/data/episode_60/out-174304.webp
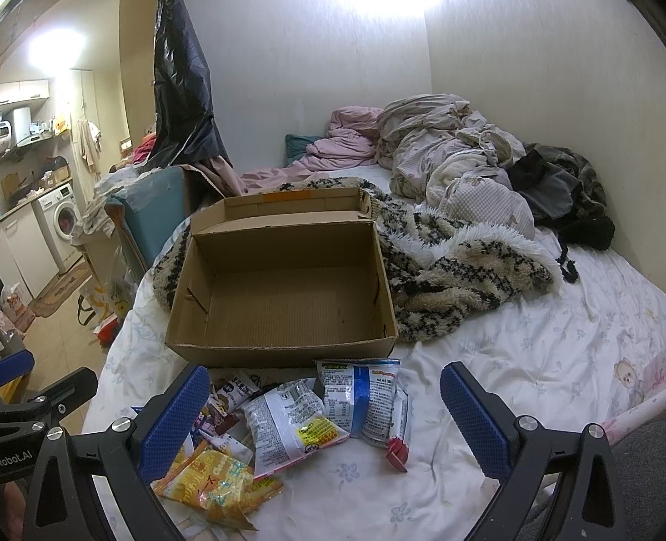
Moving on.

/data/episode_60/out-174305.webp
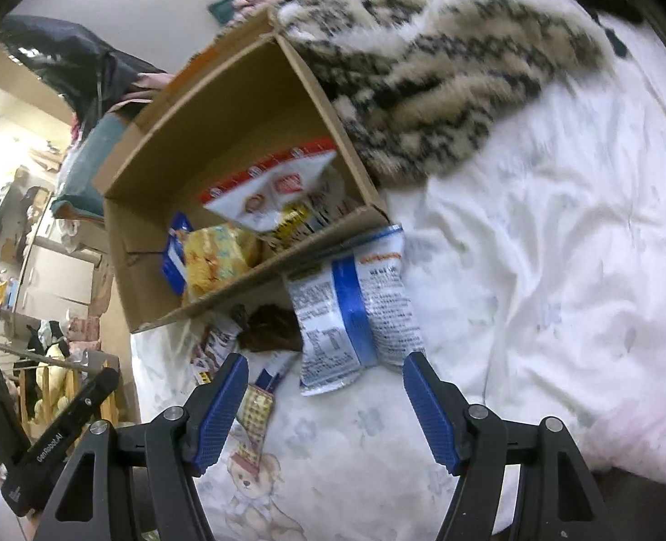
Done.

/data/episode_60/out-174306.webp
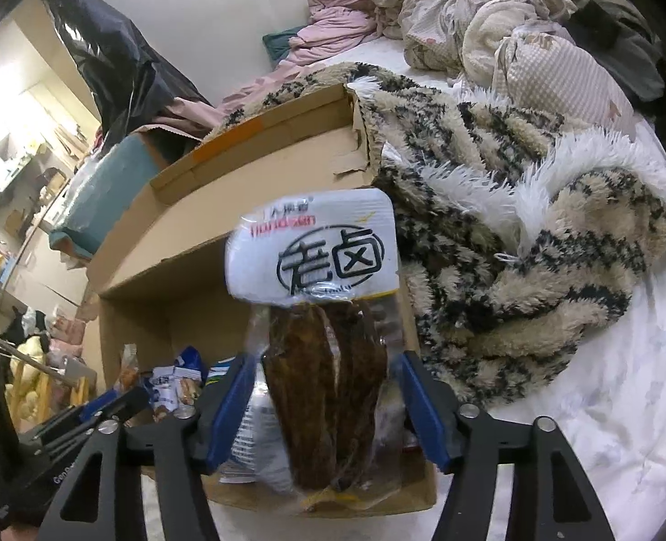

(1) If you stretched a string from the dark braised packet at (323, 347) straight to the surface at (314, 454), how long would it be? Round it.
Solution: 5 cm
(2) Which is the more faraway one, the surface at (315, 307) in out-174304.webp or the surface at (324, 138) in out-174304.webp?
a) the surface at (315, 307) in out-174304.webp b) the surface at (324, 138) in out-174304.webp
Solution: b) the surface at (324, 138) in out-174304.webp
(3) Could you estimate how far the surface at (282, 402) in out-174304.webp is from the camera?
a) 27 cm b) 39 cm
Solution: a) 27 cm
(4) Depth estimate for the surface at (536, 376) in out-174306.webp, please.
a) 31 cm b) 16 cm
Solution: b) 16 cm
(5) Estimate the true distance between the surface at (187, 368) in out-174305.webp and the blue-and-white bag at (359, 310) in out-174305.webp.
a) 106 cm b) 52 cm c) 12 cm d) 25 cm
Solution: d) 25 cm
